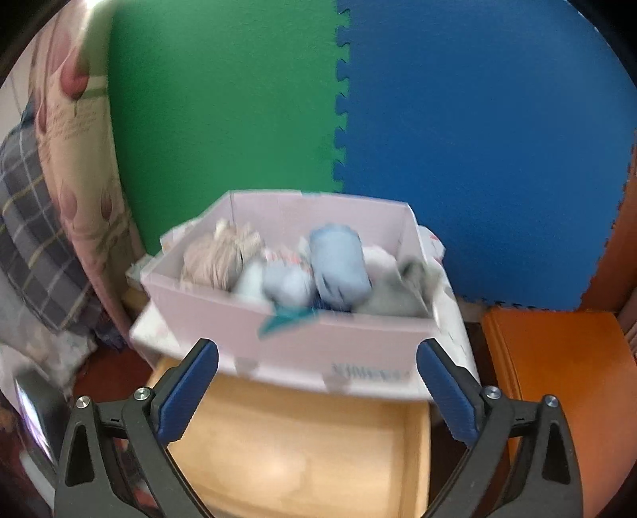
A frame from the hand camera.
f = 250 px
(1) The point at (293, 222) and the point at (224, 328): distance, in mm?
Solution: 227 mm
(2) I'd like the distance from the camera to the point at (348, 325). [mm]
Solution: 182 mm
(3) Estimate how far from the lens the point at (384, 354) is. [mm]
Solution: 203 mm
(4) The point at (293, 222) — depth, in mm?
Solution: 400 mm
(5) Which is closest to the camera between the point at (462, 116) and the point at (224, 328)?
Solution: the point at (224, 328)
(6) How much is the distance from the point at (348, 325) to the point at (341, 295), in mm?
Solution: 41 mm
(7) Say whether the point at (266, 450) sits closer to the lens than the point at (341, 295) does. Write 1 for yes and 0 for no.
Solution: 0
